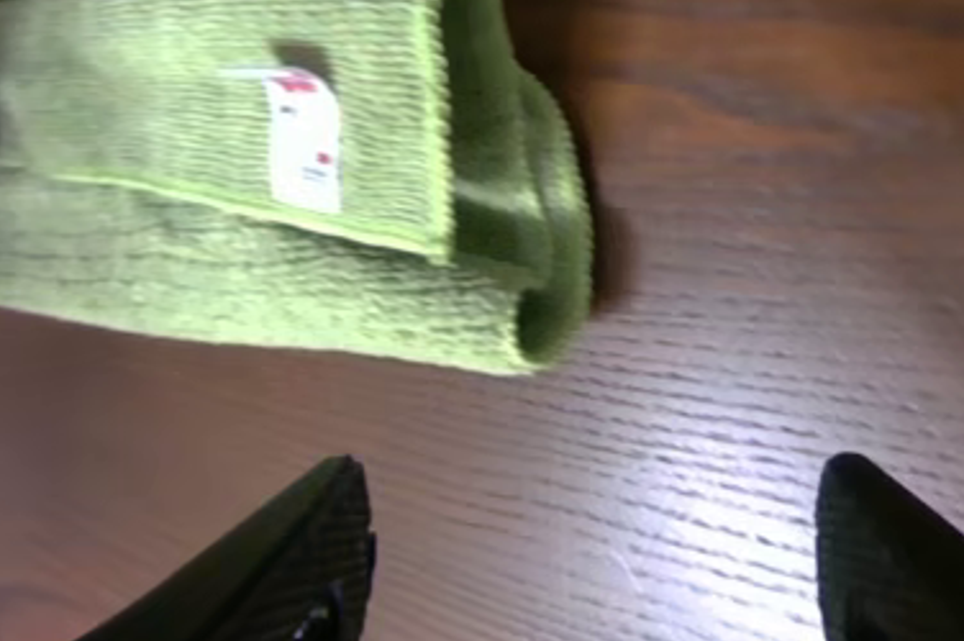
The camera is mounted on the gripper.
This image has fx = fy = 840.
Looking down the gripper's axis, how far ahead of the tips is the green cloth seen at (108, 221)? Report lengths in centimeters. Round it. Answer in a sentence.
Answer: The axial distance from the jaws to the green cloth seen at (108, 221) is 15 cm.
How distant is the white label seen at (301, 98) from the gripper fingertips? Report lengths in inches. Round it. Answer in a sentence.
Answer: Distance from the claw tips to the white label seen at (301, 98) is estimated at 5 in.
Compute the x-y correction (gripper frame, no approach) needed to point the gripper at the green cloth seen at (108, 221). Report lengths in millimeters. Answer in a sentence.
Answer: The alignment correction needed for the green cloth seen at (108, 221) in gripper coordinates is 143 mm left and 34 mm down.
